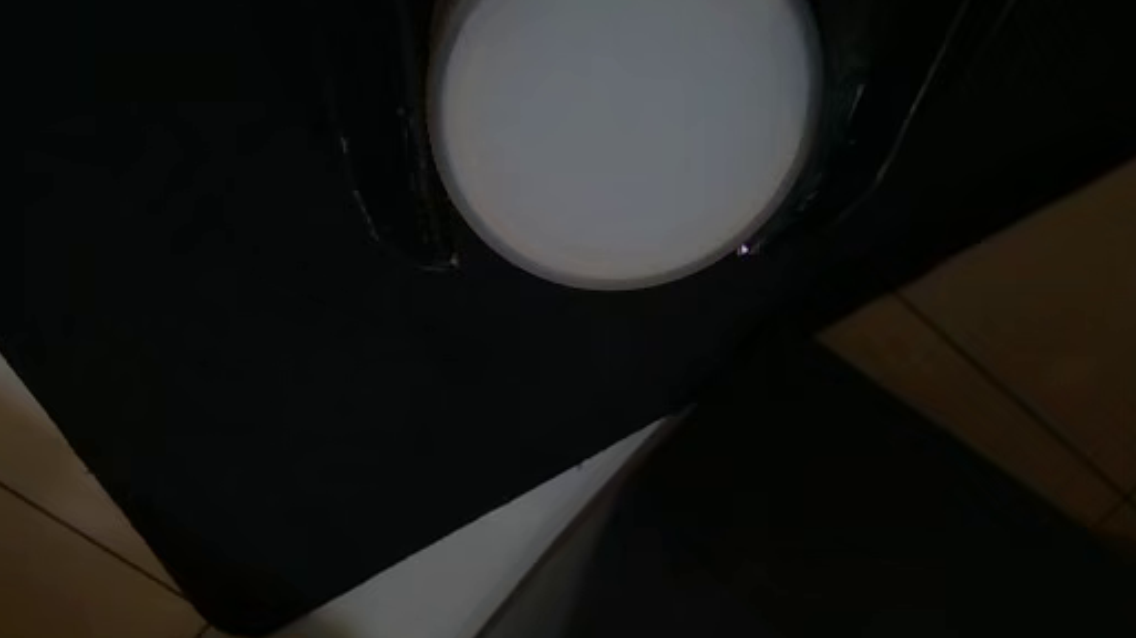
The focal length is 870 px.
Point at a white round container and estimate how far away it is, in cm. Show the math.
Location: (623, 98)
Endpoints: (430, 54), (820, 54)
Size in the image = 820 - 430 = 390 px
Real size ≈ 3.1 cm
Depth = focal length · real size / size in the image = 870 · 3.1 / 390 = 6.9 cm
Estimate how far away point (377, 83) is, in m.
0.073
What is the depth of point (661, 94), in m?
0.072
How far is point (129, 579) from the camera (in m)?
0.765
